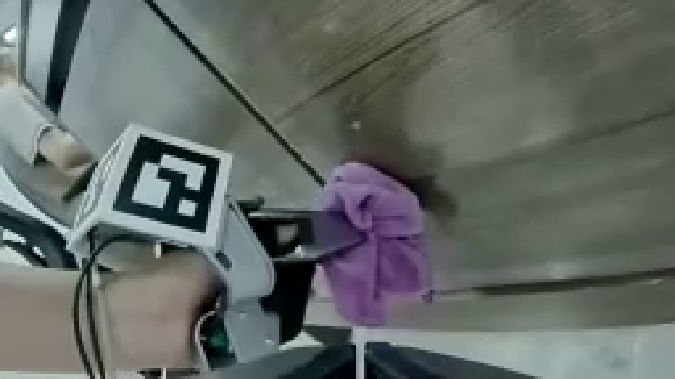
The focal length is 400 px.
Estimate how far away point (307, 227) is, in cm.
26.7
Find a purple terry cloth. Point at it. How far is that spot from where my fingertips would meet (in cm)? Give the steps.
Where the fingertips would meet: pixel (332, 334), depth ~ 10.7 cm
Purple terry cloth: pixel (388, 267), depth ~ 30.8 cm
Ahead = object depth - fingertip depth = 30.8 - 10.7 = 20.1 cm
Right of the fingertips ~ 3.2 cm
Down from the fingertips ~ 4.2 cm
Straight-line distance = sqrt(ahead**2 + right**2 + down**2) = sqrt(20.1**2 + 3.2**2 + 4.2**2) = 20.8 cm
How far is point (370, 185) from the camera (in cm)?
29.5
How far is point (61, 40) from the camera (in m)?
0.38
